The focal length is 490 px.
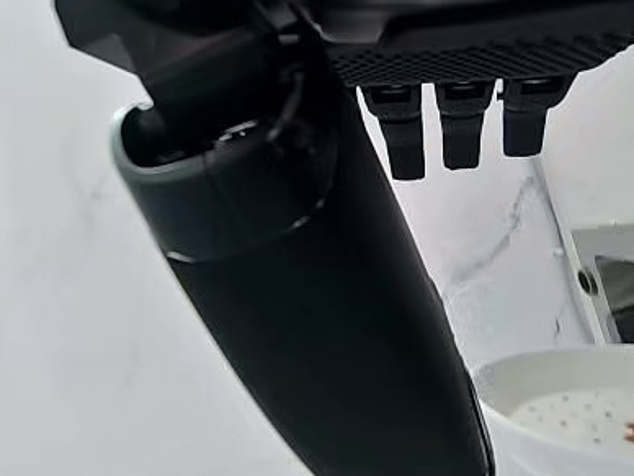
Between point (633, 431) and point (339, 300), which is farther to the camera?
point (633, 431)

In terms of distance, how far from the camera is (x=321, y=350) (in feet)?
0.225

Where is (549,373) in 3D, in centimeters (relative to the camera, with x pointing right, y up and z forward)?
(14.2, -8.3, 28.7)

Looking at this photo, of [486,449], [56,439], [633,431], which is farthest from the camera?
[56,439]

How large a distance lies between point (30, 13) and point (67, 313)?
1.310 feet

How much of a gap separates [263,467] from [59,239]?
389 mm

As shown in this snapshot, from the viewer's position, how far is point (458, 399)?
7.8 cm

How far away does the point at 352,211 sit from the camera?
62mm

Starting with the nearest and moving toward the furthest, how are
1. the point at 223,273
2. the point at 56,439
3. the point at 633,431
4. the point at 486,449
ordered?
the point at 223,273, the point at 486,449, the point at 633,431, the point at 56,439

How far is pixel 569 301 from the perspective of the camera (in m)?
0.492

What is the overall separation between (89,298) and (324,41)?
0.692 m

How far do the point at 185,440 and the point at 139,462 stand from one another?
6.9 centimetres

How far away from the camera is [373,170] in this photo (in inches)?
2.52

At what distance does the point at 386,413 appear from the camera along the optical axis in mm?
73

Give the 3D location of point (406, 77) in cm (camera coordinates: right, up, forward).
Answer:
(1.4, 2.5, 7.4)

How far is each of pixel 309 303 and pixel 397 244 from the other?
14 millimetres

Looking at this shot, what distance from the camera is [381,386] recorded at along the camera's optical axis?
0.071 meters

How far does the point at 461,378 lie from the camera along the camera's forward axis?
8.0 cm

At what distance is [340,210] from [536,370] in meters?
0.277

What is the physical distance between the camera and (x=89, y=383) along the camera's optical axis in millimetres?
679

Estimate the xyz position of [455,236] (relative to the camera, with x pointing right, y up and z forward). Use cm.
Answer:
(15.4, 0.2, 53.4)

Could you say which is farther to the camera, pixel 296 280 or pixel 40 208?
pixel 40 208

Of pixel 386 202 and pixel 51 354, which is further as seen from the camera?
pixel 51 354
